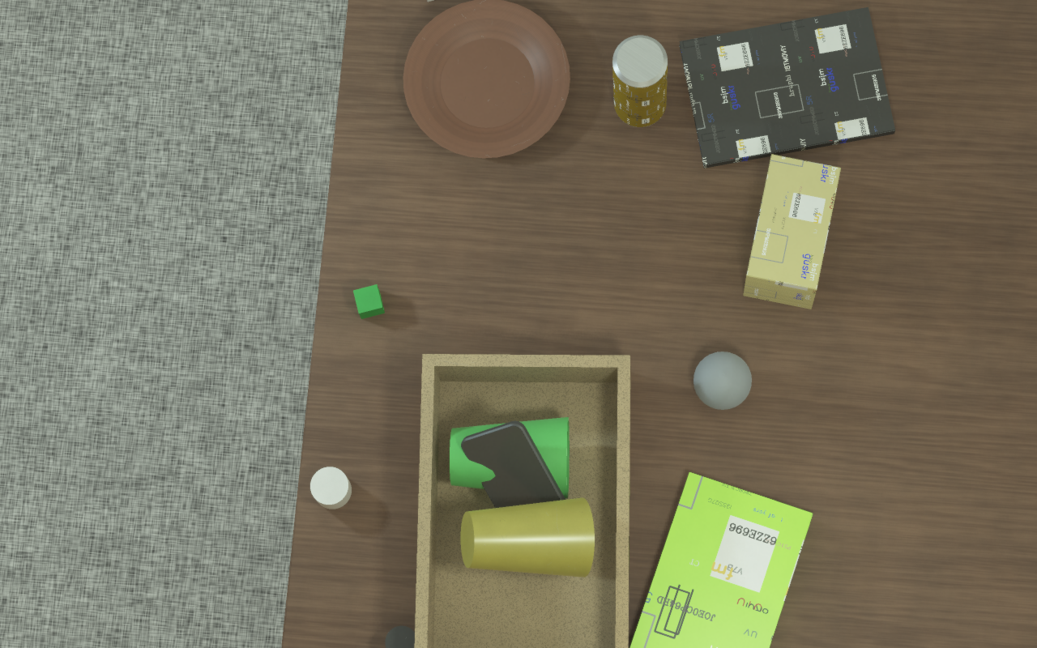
The camera is separated from the point at (371, 31) by 2.57 m.
The plate at (486, 78) lies at roughly 2.54 m from the camera.
The estimated distance from the cylinder at (330, 488) to the cup at (531, 538) is 0.23 m.
